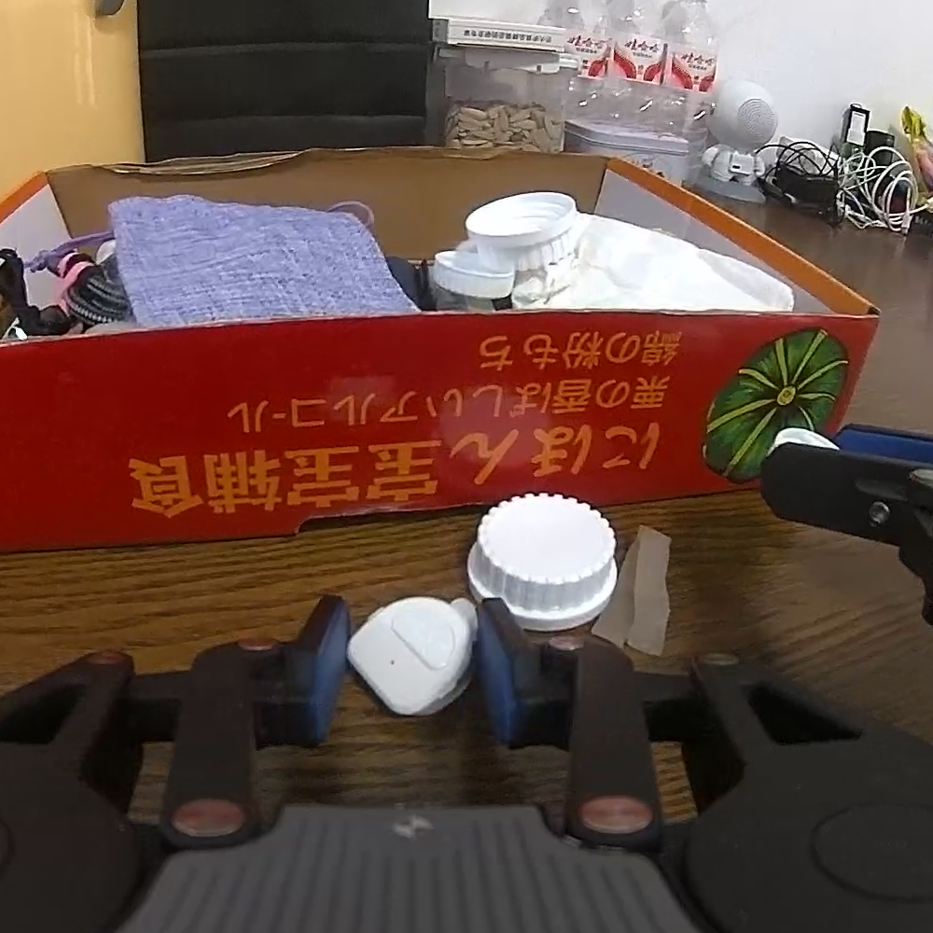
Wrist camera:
### For the small white lid at pixel column 547, row 550, is its width over 2 cm?
Yes.

### How far from the small white lid at pixel column 547, row 550 is the red cardboard box at pixel column 188, row 432? Answer in a sentence.
The direct distance between the red cardboard box at pixel column 188, row 432 and the small white lid at pixel column 547, row 550 works out to 9.7 cm.

### From this vantage point, how far off is the red cardboard box? Answer in a sentence.
The picture puts the red cardboard box at a depth of 17.2 cm.

